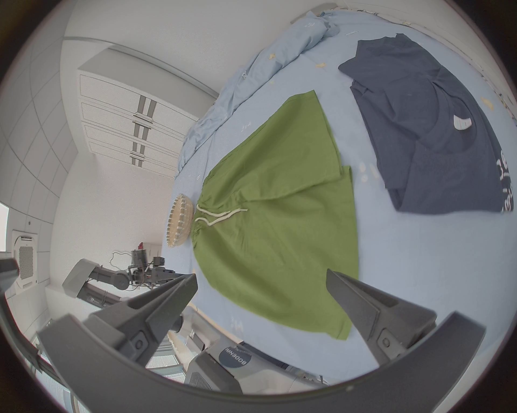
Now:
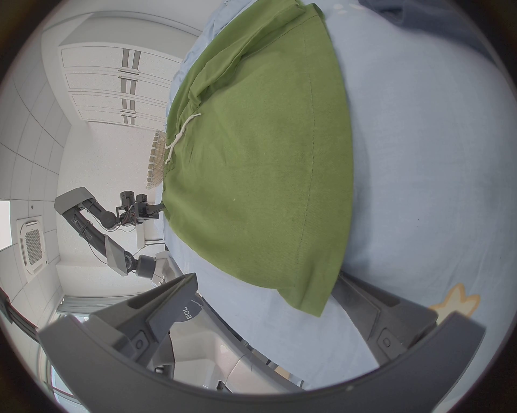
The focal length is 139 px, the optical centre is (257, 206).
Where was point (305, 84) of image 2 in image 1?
[340, 243]
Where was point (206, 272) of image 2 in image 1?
[264, 329]
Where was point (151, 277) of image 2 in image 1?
[178, 330]
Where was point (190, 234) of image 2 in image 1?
[255, 306]
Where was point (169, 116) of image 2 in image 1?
[208, 196]
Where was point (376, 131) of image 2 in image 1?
[366, 270]
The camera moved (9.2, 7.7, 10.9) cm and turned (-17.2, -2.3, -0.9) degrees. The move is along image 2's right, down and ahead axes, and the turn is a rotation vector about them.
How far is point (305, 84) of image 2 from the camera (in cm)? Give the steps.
In image 1: (340, 243)
Lens distortion: too large to triangulate
Depth by eye ~ 6.8 cm
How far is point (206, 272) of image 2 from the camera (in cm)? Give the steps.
In image 1: (264, 329)
Lens distortion: too large to triangulate
Depth by eye ~ 17.7 cm
